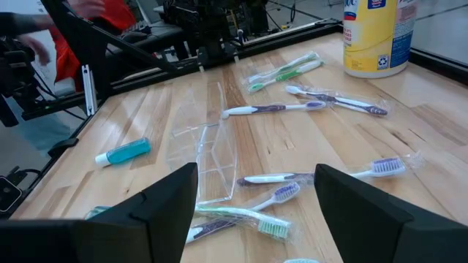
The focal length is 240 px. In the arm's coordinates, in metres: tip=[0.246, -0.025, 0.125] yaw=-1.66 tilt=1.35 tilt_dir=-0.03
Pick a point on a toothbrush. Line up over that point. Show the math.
Toothbrush: pixel (360, 106)
Going straight down, the gripper lands: below the image
Error right in the image ≈ 0.153 m
Error up in the image ≈ 0.246 m
Image right, in the arm's axes = (cos(yaw), sin(yaw)) = (cos(-1.66), sin(-1.66)) = (-0.089, -0.996)
Image up, in the arm's axes = (-sin(yaw), cos(yaw)) = (0.996, -0.089)
Move = error right * image right + error up * image up = 0.153 * (-0.089, -0.996) + 0.246 * (0.996, -0.089) = (0.231, -0.174) m
Goal = tip + move = (0.246, -0.025) + (0.231, -0.174) = (0.477, -0.199) m
Length of the move = sqrt(0.231^2 + (-0.174)^2) = 0.289 m
Lined up already (within 0.02 m)? 0.289 >= 0.02, so no
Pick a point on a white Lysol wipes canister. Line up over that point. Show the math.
White Lysol wipes canister: pixel (379, 20)
Going straight down, the gripper lands: below the image
Error right in the image ≈ 0.213 m
Error up in the image ≈ 0.328 m
Image right, in the arm's axes = (cos(yaw), sin(yaw)) = (cos(-1.66), sin(-1.66)) = (-0.089, -0.996)
Image up, in the arm's axes = (-sin(yaw), cos(yaw)) = (0.996, -0.089)
Move = error right * image right + error up * image up = 0.213 * (-0.089, -0.996) + 0.328 * (0.996, -0.089) = (0.308, -0.241) m
Goal = tip + move = (0.246, -0.025) + (0.308, -0.241) = (0.554, -0.266) m
Length of the move = sqrt(0.308^2 + (-0.241)^2) = 0.391 m
Lined up already (within 0.02 m)? 0.391 >= 0.02, so no
